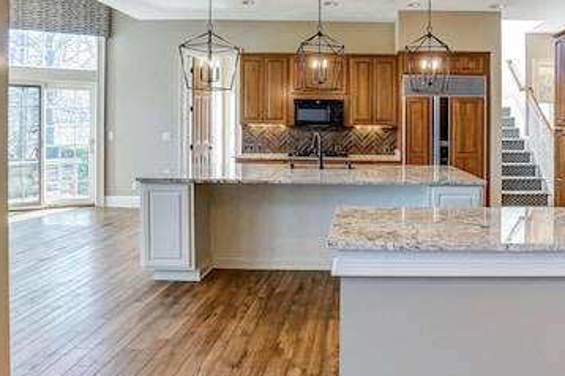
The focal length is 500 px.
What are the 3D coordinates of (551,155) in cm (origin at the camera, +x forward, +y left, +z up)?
(728, -424, 50)

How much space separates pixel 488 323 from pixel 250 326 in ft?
6.08

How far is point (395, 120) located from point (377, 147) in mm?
600

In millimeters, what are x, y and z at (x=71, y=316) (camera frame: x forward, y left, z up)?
(3735, 1377, -853)

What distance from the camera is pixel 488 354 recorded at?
72.7 inches

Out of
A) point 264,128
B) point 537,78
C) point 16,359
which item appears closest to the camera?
point 16,359

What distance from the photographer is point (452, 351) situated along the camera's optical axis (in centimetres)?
187

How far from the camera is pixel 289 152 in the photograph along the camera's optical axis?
26.0 feet

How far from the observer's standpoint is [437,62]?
18.7ft

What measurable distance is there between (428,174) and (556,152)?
1472 millimetres

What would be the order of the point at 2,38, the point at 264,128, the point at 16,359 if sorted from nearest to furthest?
1. the point at 2,38
2. the point at 16,359
3. the point at 264,128

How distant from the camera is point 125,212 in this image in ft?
26.5

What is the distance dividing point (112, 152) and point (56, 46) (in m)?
1.82

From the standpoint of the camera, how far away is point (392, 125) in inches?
287

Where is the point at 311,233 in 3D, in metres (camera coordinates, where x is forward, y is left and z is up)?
(4.56, -0.29, -0.40)

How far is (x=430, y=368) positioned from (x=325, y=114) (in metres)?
5.77

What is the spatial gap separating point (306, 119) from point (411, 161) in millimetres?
1735

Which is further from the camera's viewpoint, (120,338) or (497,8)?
(497,8)

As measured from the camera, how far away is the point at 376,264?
185 centimetres

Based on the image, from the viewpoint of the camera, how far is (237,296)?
157 inches

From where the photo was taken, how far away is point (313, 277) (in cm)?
436

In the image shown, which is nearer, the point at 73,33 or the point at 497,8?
the point at 497,8

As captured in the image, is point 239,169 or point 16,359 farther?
point 239,169
